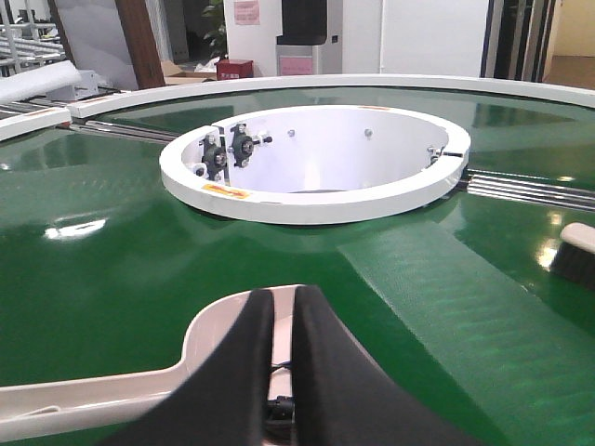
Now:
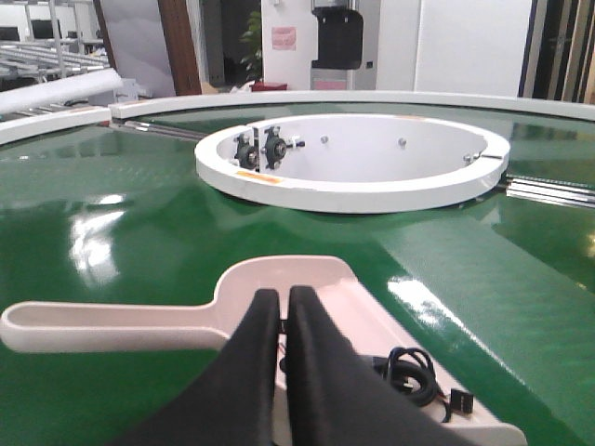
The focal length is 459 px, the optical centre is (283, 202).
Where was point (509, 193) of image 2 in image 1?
[469, 191]
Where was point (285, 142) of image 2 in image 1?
[252, 139]
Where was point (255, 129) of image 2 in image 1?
[220, 128]
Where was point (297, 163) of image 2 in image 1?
[265, 159]
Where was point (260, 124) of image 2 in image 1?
[226, 123]
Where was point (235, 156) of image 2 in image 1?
[202, 159]
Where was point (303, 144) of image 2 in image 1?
[270, 139]
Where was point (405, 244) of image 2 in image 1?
[371, 258]
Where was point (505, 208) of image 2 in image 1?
[466, 209]
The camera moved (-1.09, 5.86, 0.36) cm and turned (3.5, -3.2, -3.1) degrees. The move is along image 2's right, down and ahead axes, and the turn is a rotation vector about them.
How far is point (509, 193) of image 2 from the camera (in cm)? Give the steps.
Same point in image 1: (469, 191)
Lens distortion: small
With the camera's turn undone = (469, 191) rotated by (-3.5, 3.2, 3.1) degrees = (499, 230)
Parallax in y = 230 - 193 = 37 px
Pixels from centre = 230 - 202 = 28 px
Depth = (focal length × move down - pixels from centre × move ahead) / parallax = (459 × 5.86 - 28 × 0.36) / 37 = (2689.74 - 10.08) / 37 = 2679.66 / 37 = 72.4 cm
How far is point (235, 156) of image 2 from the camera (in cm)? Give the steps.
Same point in image 1: (202, 159)
Lens distortion: small
With the camera's turn undone = (202, 159) rotated by (-3.5, 3.2, 3.1) degrees = (230, 184)
Parallax in y = 184 - 156 = 28 px
Pixels from centre = 184 - 202 = -18 px
Depth = (focal length × move down - pixels from centre × move ahead) / parallax = (459 × 5.86 - (-18) × 0.36) / 28 = (2689.74 - (-6.48)) / 28 = 2696.22 / 28 = 96.3 cm
